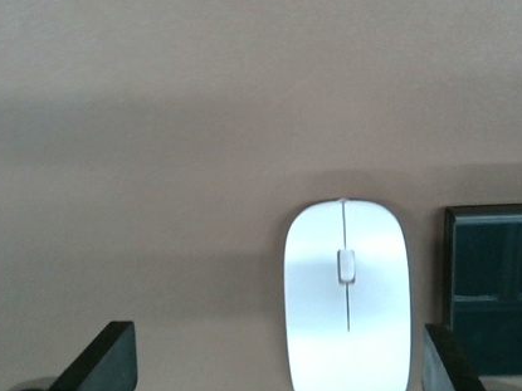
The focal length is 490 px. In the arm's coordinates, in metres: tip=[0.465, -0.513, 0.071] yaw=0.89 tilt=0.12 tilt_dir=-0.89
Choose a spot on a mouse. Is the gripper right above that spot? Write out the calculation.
Mouse: pixel (346, 264)
Spot straight below the gripper: (289, 281)
Offset right in the picture ~ 0.026 m
Offset up in the picture ~ 0.008 m
Picture right, in the arm's axes = (cos(yaw), sin(yaw)) = (cos(0.89), sin(0.89)) = (0.629, 0.777)
Picture up, in the arm's axes = (-sin(yaw), cos(yaw)) = (-0.777, 0.629)
Move = offset right * picture right + offset up * picture up = 0.026 * (0.629, 0.777) + 0.008 * (-0.777, 0.629) = (0.010, 0.025) m
New position = tip + move = (0.465, -0.513) + (0.010, 0.025) = (0.475, -0.488) m
Distance to move = sqrt(0.010**2 + 0.025**2) = 0.027 m
Lined up (within 0.02 m)? 0.027 >= 0.02, so no
